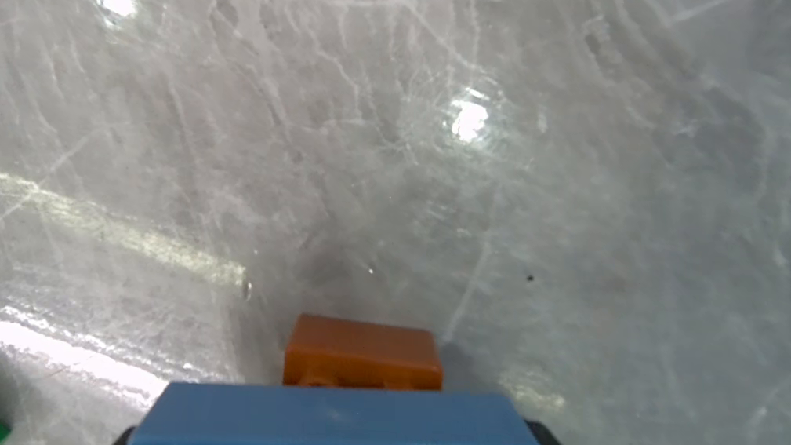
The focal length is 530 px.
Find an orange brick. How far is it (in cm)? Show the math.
Position in the image: (353, 354)
Endpoints: (286, 349), (438, 355)
Apparent size = sqrt((438 - 286)^2 + (355 - 349)^2) = 152 px
Physical size: about 3.2 cm
Distance from the camera = focal length * physical size / apparent size = 530 * 3.2 / 152 = 11.2 cm
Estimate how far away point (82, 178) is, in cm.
12.8
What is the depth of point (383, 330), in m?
0.12
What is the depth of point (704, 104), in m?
0.12
